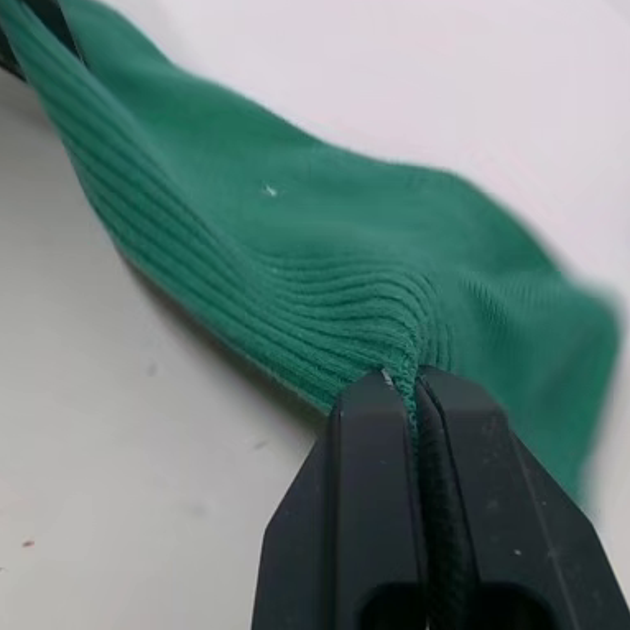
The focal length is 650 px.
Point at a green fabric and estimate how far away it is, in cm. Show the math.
Location: (334, 265)
Edges: (57, 131), (603, 397)
Apparent span = √((603 - 57)² + (397 - 131)²) = 607 px
Actual span ≈ 13.5 cm
Depth = focal length · actual span / apparent span = 650 · 13.5 / 607 = 14.5 cm
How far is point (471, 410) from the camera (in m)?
0.075
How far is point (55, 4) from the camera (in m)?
0.153
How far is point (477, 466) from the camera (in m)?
0.068
